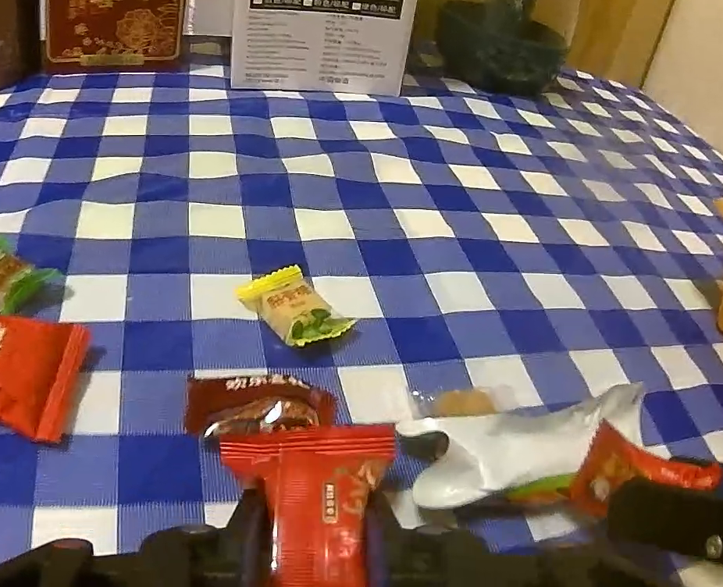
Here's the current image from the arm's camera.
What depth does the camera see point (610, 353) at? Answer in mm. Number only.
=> 263
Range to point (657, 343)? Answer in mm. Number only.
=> 278
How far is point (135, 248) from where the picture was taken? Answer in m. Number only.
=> 0.253
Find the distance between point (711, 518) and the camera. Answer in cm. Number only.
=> 12.2
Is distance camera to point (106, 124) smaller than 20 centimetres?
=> no
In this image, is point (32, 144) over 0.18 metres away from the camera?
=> yes
